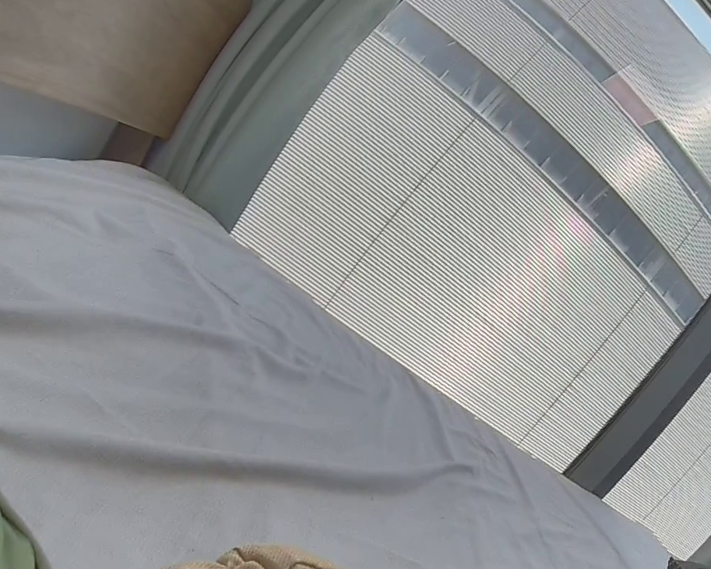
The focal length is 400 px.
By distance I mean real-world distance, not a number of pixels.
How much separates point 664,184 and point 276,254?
118.0cm

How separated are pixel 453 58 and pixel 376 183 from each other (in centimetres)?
41.0

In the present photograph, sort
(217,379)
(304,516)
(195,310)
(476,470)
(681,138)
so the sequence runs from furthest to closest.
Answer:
(681,138) → (476,470) → (195,310) → (217,379) → (304,516)

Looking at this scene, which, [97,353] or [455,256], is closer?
[97,353]

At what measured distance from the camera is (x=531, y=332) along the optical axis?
1.099m

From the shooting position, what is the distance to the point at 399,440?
1.861 ft

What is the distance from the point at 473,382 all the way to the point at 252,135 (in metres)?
0.877

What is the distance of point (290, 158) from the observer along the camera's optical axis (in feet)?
3.579

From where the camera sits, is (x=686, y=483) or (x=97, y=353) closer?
(x=97, y=353)

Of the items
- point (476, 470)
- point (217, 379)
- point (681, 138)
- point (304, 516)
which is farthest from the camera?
point (681, 138)

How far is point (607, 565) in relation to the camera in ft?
1.792

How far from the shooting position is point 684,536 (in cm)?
101.6

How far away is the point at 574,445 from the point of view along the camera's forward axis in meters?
1.132

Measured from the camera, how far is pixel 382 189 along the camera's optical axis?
1085 millimetres

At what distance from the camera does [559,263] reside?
1073mm

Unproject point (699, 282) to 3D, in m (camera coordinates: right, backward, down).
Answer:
(1.139, -1.046, -0.061)

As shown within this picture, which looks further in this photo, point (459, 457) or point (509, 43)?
point (509, 43)

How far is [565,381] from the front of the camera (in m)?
1.111

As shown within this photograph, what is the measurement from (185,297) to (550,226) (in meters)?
0.946

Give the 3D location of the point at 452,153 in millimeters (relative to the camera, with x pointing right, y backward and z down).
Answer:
(244, -1065, -357)

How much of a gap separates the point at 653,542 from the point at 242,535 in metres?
1.392

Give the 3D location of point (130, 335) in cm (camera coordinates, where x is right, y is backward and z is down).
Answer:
(-22.7, -39.5, 4.2)

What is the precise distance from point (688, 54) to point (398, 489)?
1553 millimetres
